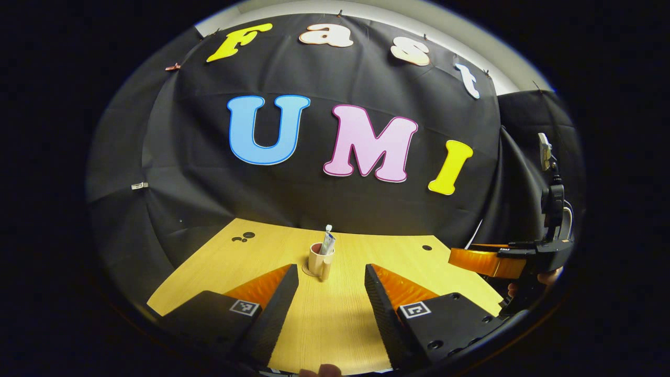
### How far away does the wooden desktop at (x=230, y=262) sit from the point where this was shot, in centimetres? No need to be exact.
43 cm

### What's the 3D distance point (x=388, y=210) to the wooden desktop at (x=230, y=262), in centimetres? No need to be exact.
69 cm

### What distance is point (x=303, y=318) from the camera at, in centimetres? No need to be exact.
29 cm

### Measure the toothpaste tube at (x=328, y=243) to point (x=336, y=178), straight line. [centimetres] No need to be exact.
30 cm

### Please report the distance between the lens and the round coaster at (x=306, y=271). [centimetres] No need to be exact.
49 cm

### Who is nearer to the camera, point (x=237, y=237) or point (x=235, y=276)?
point (x=235, y=276)

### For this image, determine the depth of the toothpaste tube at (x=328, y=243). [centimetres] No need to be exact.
45 cm

